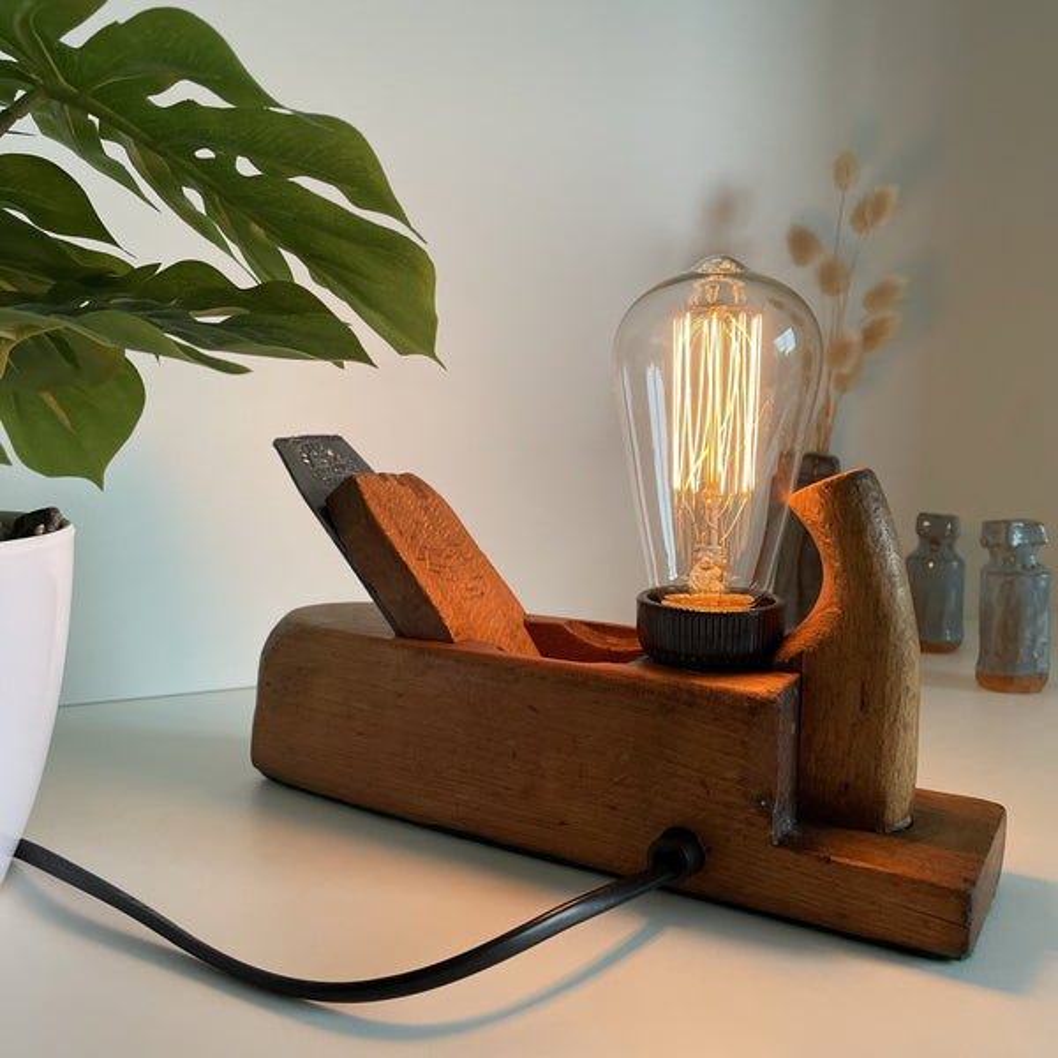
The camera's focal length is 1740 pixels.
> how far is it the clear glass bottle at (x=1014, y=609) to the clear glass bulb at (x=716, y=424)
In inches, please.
8.5 in
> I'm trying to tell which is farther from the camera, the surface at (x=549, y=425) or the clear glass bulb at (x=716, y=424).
the surface at (x=549, y=425)
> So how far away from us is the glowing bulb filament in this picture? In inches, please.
21.7 in
